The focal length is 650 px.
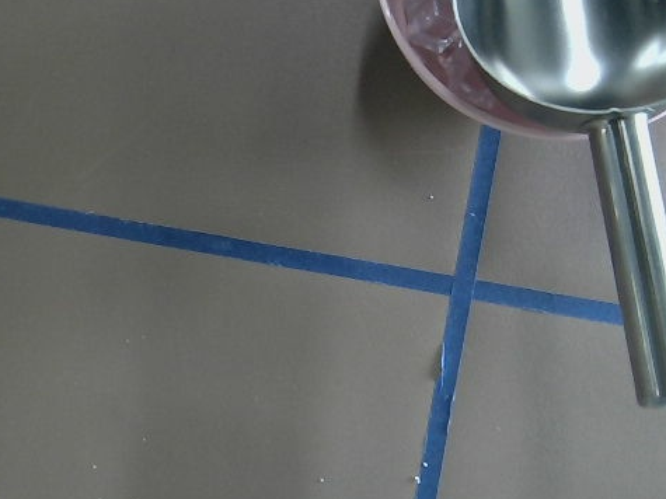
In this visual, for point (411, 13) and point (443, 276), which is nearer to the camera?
point (411, 13)

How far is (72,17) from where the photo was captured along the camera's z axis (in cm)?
32.4

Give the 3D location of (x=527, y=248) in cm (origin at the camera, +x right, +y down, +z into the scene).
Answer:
(9.4, 0.0, 31.2)

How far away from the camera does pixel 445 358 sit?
315 mm

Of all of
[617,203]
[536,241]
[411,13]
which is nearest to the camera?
[617,203]

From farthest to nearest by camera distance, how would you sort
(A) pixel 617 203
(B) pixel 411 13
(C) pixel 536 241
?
(C) pixel 536 241
(B) pixel 411 13
(A) pixel 617 203

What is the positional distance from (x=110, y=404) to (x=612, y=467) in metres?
0.25

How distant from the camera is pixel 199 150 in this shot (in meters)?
0.32

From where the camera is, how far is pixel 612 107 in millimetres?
223

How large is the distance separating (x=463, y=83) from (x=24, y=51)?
0.722ft

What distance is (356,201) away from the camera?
0.32m

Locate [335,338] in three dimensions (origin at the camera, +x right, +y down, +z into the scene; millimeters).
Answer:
(1, 44, 318)

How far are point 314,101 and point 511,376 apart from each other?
16.5 cm

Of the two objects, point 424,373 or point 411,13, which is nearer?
point 411,13

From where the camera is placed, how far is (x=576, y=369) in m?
0.31

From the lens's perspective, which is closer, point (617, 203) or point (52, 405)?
point (617, 203)

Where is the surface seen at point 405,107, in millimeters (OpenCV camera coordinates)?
(36, -70, 315)

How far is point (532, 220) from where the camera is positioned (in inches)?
12.29

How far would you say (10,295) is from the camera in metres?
0.33

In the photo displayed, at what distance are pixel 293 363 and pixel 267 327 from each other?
2.2cm

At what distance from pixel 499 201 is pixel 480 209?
0.01 m

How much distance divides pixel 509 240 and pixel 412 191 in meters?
0.05

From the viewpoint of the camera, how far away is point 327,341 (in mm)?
318
